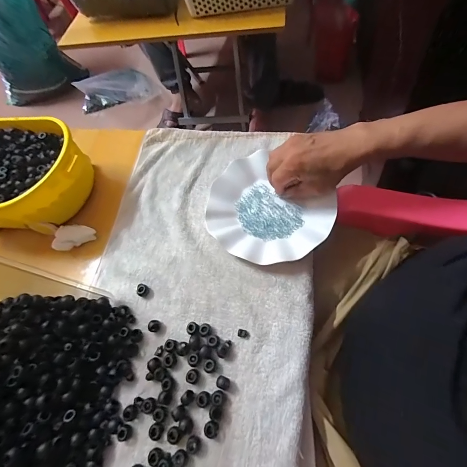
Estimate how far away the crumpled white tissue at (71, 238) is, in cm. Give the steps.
Opposite edges: (52, 241), (96, 236)
True size ≈ 6.8 cm
Size in pixels = √((96 - 52)² + (241 - 236)²) = 44 px
Focal length ≈ 300 px
Distance = focal length · true size / size in pixels = 300 · 6.8 / 44 = 46.4 cm
